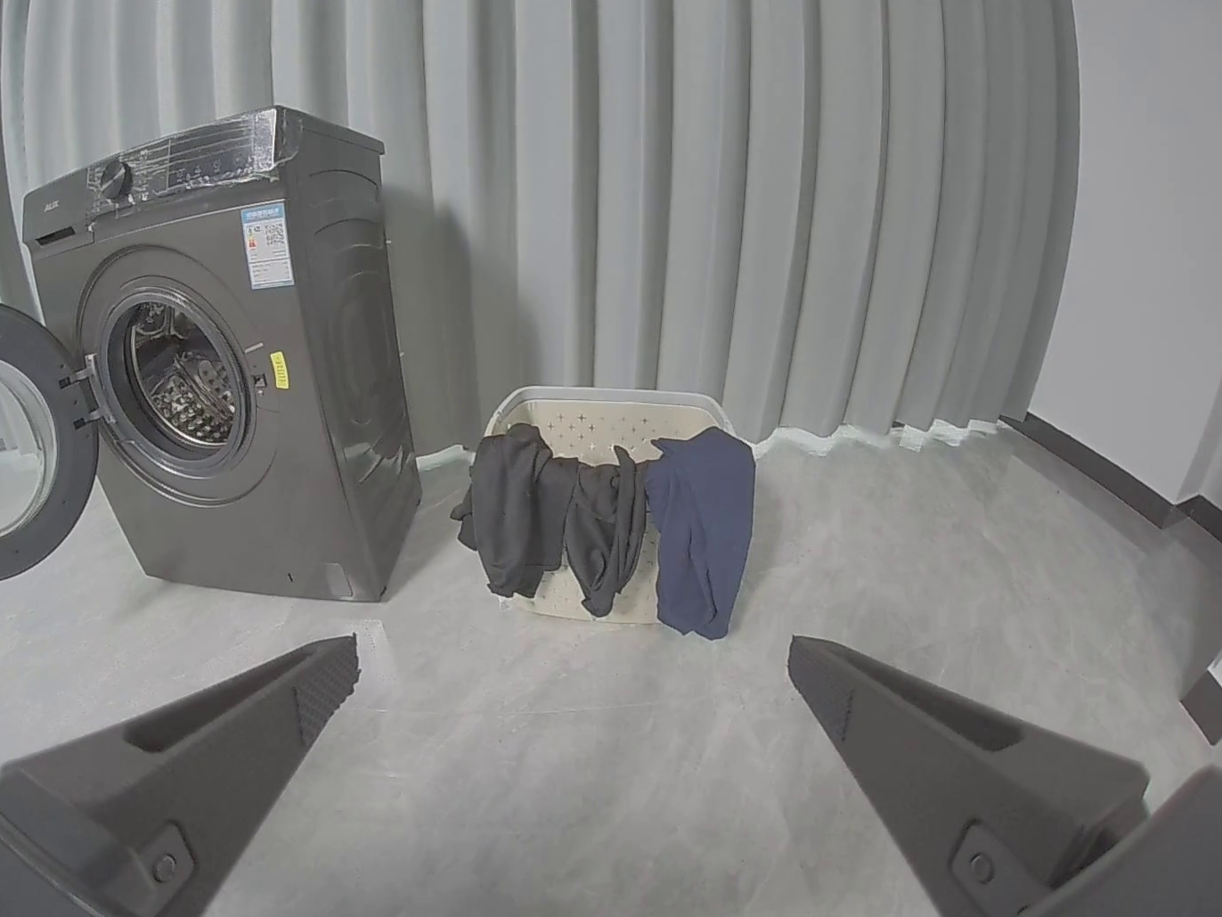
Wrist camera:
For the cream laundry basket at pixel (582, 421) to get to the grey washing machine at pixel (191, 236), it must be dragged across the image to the left.
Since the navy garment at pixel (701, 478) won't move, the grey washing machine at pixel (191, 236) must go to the right in the image to meet it.
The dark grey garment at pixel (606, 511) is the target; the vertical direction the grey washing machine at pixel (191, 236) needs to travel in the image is down.
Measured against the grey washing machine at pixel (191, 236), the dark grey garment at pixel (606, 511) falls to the right in the image.
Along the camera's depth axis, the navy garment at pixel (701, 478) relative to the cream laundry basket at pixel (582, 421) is closer.
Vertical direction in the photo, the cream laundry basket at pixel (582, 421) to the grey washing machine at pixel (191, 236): up.
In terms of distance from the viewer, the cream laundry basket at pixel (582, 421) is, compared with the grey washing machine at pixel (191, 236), farther.
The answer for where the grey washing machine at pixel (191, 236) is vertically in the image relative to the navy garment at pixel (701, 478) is up.
